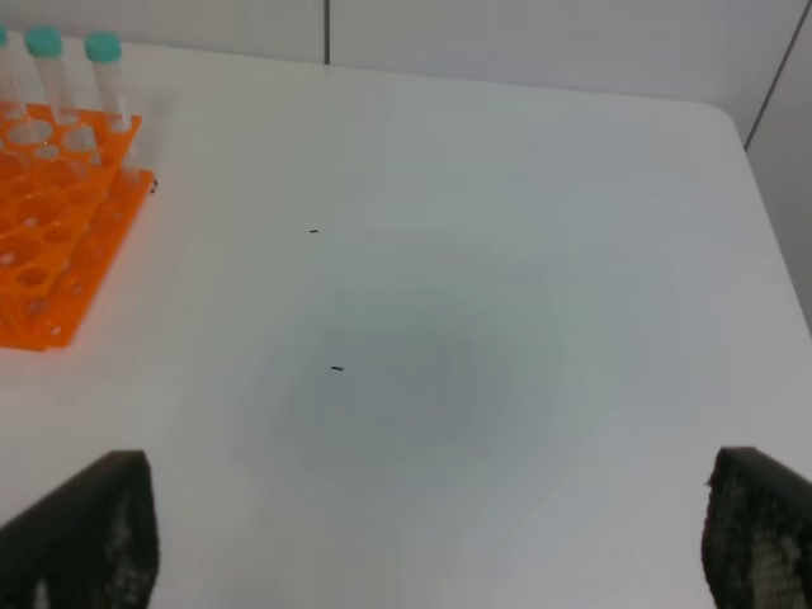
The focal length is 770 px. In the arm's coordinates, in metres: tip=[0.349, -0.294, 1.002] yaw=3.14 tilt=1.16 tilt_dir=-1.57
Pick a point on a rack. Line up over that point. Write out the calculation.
Rack: at (51, 242)
Where the gripper would land: below the image
Offset right in the image ≈ -0.202 m
Offset up in the image ≈ 0.290 m
Image right, in the arm's axes = (cos(yaw), sin(yaw)) = (cos(3.14), sin(3.14)) = (-1.000, 0.002)
Image up, in the arm's axes = (-sin(yaw), cos(yaw)) = (-0.002, -1.000)
Move = offset right × image right + offset up × image up = -0.202 × (-1.000, 0.002) + 0.290 × (-0.002, -1.000) = (0.201, -0.290) m
Target = tip + move = (0.349, -0.294) + (0.201, -0.290) = (0.550, -0.584) m
Distance to move = √(0.201² + (-0.290)²) = 0.353 m
Already lined up (within 0.02 m)? 0.353 ≥ 0.02, so no
